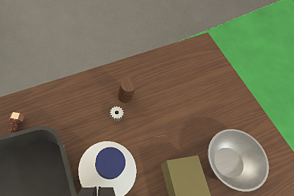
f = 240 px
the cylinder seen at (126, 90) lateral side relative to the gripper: right
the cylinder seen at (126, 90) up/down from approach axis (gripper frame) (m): 0.038 up
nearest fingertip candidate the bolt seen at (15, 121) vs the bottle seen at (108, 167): bottle
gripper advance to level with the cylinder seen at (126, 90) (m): 0.248
